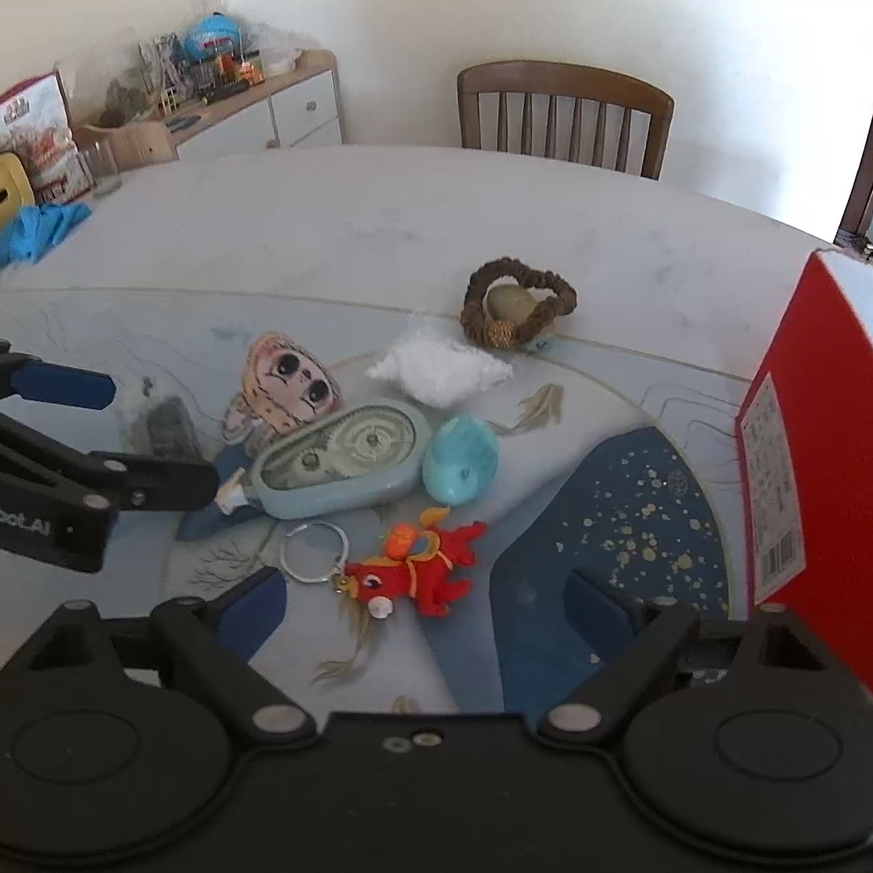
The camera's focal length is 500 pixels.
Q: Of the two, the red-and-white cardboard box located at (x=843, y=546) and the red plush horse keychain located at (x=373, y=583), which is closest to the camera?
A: The red-and-white cardboard box is closer.
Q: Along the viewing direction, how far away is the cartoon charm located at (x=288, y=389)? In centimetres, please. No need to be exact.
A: 22 centimetres.
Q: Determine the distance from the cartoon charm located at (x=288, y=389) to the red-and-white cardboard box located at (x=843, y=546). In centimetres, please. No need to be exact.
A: My estimate is 23 centimetres.
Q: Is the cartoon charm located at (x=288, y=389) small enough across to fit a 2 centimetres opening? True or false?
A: False
